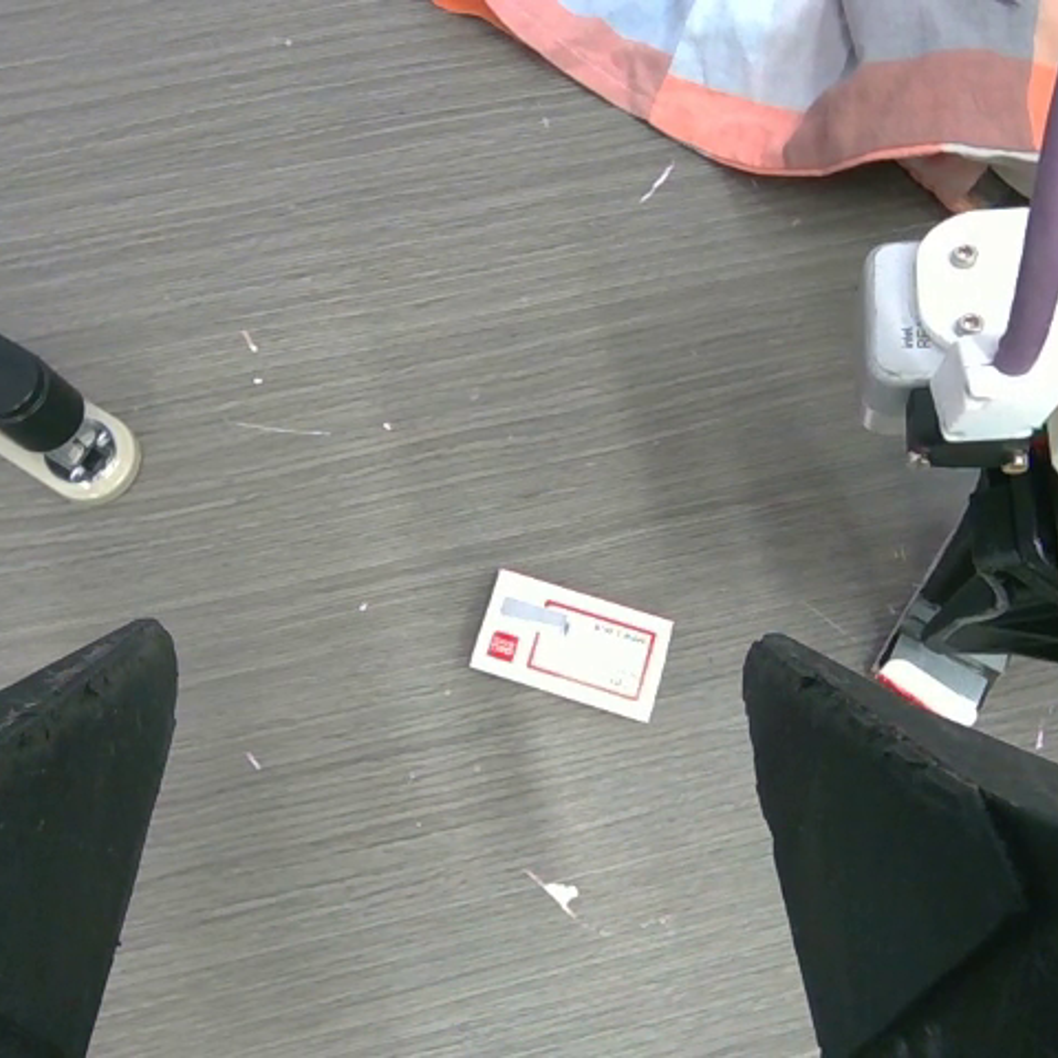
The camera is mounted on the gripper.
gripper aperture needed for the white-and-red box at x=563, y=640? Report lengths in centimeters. Probably around 3.9 cm.
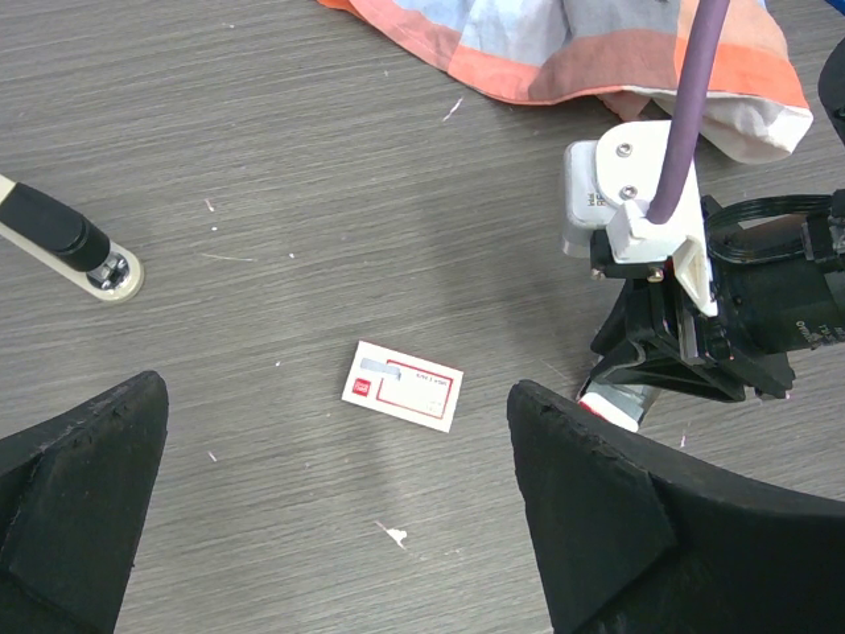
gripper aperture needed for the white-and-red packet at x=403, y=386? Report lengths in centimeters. Probably around 3.7 cm.
